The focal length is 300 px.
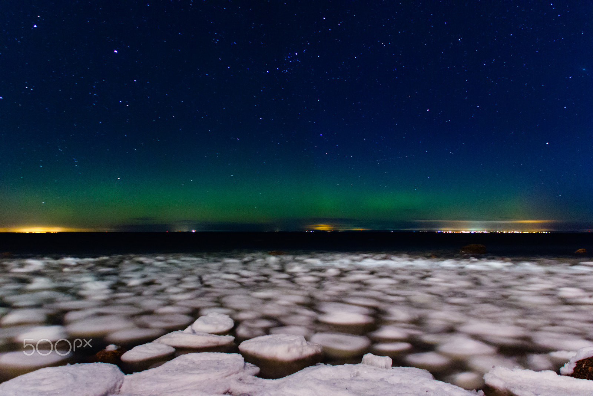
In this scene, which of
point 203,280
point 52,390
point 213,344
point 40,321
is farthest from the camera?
point 203,280

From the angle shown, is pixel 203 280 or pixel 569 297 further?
pixel 203 280

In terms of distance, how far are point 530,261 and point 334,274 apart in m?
4.75

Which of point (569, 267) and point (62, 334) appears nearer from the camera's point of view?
point (62, 334)

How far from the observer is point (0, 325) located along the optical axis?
6.51 ft

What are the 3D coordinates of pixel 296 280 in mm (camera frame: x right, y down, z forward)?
(2, 1033, 3738)

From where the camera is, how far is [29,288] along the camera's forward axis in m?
3.19

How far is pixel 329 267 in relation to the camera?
4.99 metres

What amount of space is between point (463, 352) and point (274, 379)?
1.03 metres

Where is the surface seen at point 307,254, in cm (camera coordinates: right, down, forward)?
(29, 154, 821)

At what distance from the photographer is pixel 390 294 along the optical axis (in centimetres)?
294

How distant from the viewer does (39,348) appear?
1.63 metres

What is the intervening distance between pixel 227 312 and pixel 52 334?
3.56 feet

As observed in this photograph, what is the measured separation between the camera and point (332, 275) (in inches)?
160

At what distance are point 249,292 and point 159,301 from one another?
32.7 inches

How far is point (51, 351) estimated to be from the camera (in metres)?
1.61

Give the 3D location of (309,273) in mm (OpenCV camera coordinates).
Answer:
(185, 1093, 4305)

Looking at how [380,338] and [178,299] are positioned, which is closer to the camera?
[380,338]

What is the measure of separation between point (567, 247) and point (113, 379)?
16599 mm

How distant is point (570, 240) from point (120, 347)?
30.5 metres

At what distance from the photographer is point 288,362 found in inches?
58.6

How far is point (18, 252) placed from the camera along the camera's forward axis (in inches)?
368

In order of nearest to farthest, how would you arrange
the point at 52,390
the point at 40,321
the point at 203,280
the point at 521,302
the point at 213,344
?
the point at 52,390 → the point at 213,344 → the point at 40,321 → the point at 521,302 → the point at 203,280
